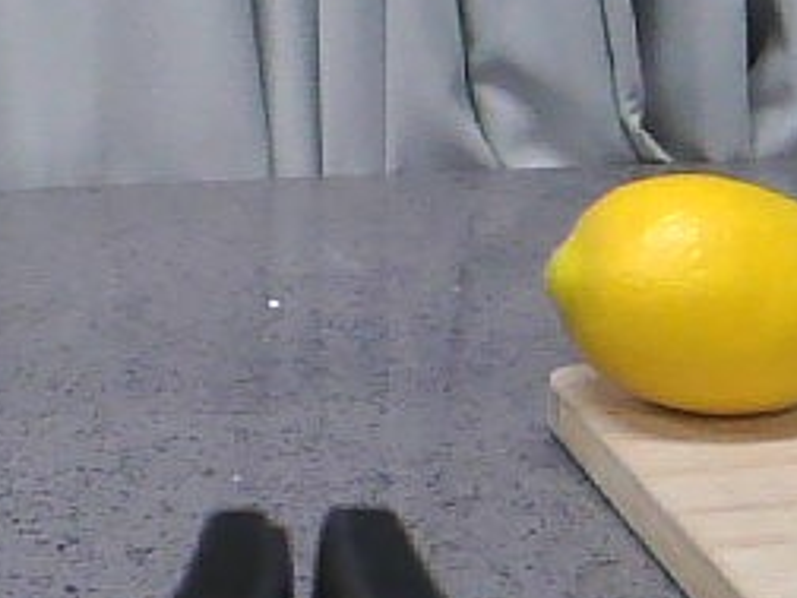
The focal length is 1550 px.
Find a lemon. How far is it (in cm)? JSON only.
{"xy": [706, 289], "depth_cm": 39.7}
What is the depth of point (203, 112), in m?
0.783
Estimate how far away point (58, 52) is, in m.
0.772
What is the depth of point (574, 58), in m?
0.789
